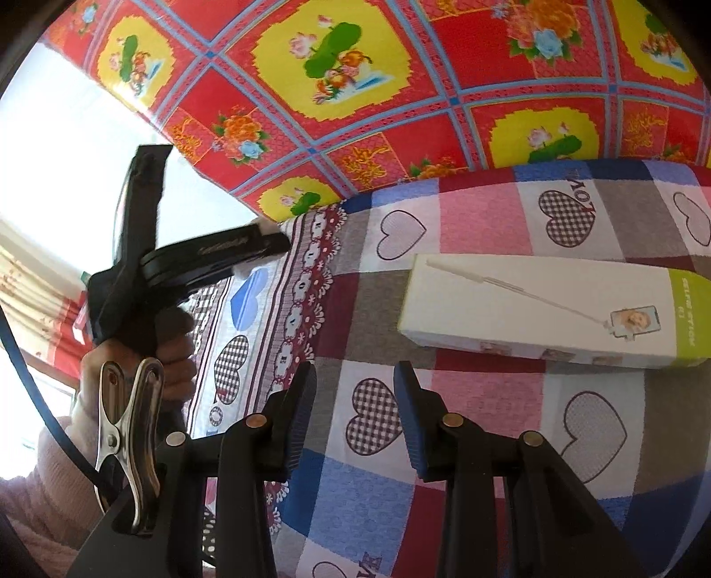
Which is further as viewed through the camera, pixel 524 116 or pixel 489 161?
pixel 489 161

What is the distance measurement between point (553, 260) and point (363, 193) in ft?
0.75

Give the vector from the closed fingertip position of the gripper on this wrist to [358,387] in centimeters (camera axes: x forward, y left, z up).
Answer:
(6.9, 0.0, -3.1)

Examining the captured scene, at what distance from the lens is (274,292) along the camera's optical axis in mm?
304

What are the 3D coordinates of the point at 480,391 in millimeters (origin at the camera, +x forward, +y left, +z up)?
(151, -77, -59)

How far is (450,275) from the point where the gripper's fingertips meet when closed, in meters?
0.08

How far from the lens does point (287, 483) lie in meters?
0.19

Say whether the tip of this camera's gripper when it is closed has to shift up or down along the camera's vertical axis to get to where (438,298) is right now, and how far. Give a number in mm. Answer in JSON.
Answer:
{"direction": "up", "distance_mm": 36}

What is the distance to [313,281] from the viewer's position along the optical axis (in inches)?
10.86

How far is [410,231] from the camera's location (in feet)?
0.78

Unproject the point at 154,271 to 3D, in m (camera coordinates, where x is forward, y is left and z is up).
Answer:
(0.124, 0.115, 0.015)

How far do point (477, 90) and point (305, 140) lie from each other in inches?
6.60

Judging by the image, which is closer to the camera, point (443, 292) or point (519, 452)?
point (519, 452)

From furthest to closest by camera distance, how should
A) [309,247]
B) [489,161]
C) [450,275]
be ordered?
1. [309,247]
2. [489,161]
3. [450,275]

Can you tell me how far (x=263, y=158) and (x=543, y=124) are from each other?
0.28 m

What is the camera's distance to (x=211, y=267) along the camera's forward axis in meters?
0.16

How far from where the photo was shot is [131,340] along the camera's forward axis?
127 millimetres

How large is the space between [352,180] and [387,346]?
0.19 meters

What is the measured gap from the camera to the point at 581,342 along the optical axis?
9.8 centimetres

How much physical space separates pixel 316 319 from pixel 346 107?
19.5cm

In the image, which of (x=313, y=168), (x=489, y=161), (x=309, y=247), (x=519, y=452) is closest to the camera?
(x=519, y=452)

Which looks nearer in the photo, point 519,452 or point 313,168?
point 519,452

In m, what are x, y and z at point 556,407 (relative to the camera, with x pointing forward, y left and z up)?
(0.120, -0.118, -0.065)

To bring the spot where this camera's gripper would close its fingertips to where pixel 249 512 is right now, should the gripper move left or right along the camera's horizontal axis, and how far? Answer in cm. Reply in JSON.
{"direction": "left", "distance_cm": 2.5}

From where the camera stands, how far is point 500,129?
180 millimetres

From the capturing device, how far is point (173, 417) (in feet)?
0.46

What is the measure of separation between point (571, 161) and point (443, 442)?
257 mm
